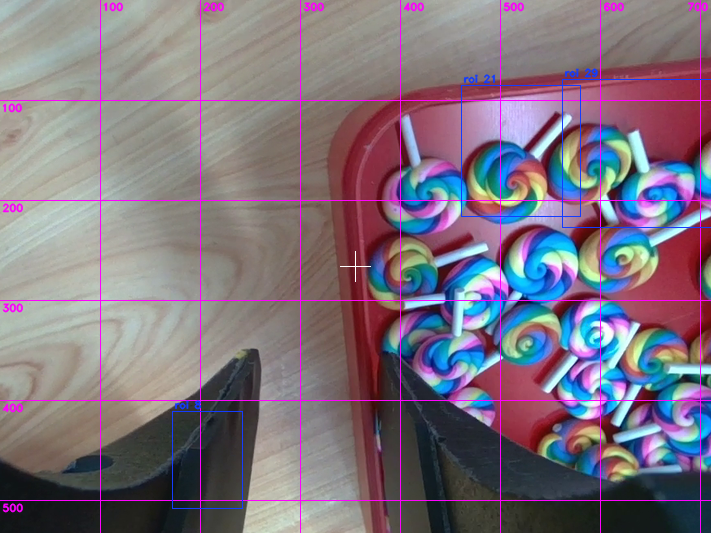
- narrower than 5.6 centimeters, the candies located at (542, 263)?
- yep
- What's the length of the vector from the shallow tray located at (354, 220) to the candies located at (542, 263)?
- 7 centimeters
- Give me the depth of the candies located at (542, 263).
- 18 centimeters
